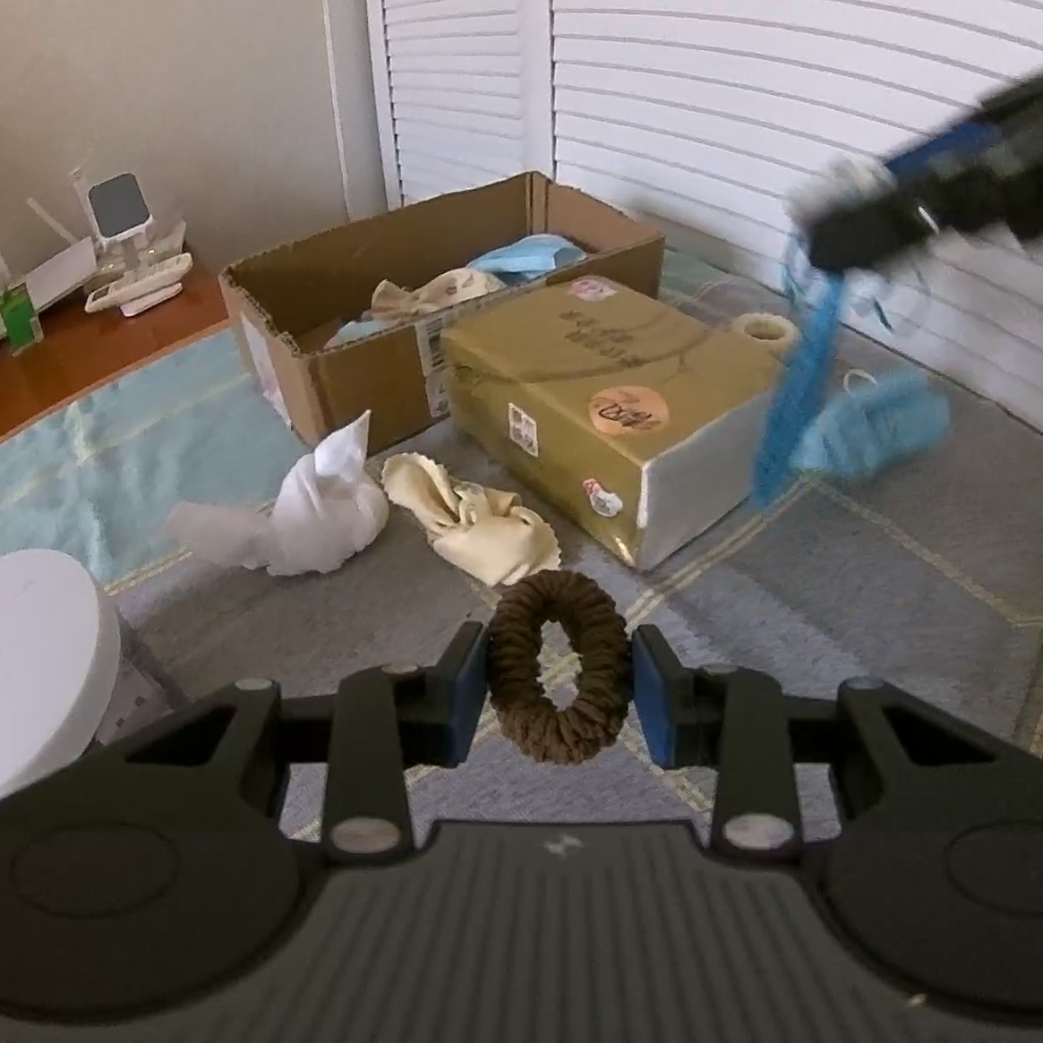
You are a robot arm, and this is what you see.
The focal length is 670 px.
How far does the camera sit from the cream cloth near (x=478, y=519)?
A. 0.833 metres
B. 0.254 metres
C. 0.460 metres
B
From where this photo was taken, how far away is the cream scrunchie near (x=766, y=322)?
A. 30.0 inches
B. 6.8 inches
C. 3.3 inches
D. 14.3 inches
D
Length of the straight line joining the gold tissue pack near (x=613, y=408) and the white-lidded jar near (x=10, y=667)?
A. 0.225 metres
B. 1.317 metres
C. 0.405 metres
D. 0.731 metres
A
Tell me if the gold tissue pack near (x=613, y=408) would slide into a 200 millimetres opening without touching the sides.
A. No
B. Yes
B
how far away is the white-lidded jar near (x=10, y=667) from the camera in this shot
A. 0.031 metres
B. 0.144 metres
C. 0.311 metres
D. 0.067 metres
B
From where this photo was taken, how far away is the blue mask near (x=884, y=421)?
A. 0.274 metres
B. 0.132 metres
A
